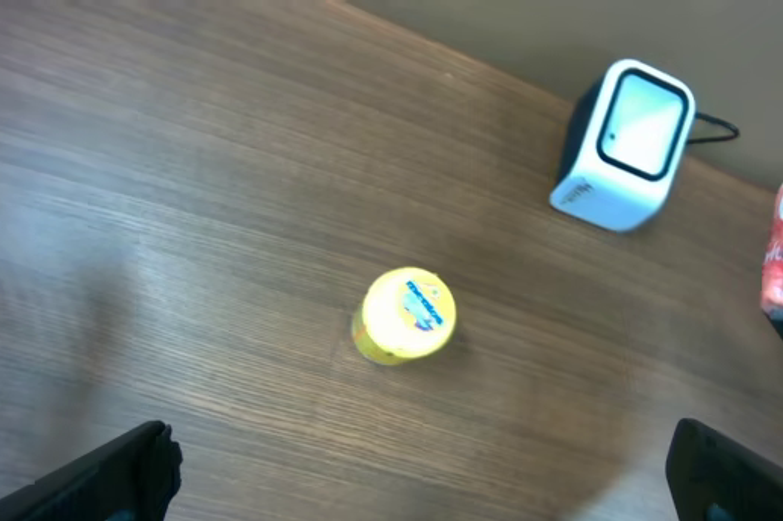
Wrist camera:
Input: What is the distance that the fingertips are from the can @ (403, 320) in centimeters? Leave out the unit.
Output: 19.9
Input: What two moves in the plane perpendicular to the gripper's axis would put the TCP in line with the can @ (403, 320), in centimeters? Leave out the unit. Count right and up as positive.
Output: -1.1, -8.2
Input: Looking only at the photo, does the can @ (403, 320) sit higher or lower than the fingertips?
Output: higher
